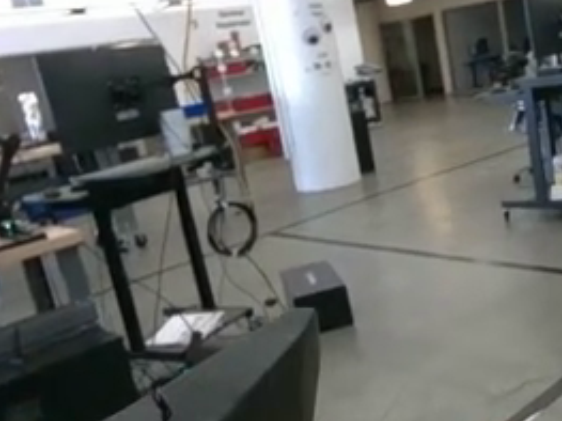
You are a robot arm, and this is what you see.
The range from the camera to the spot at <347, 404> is 2.46 metres.
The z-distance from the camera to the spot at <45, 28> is 4.82 metres.
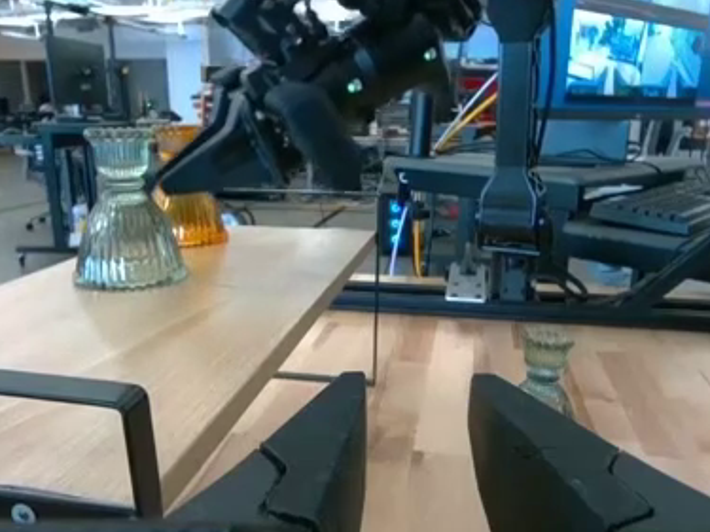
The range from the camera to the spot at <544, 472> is 0.07 metres.
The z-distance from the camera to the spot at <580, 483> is 0.07 metres.
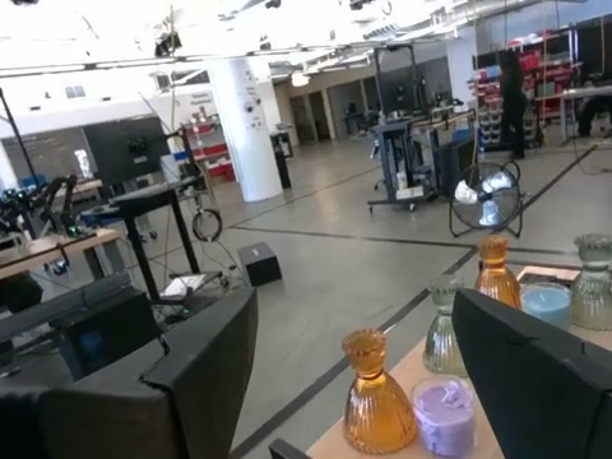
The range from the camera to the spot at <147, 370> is 0.06 metres.
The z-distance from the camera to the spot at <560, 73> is 4.39 metres.
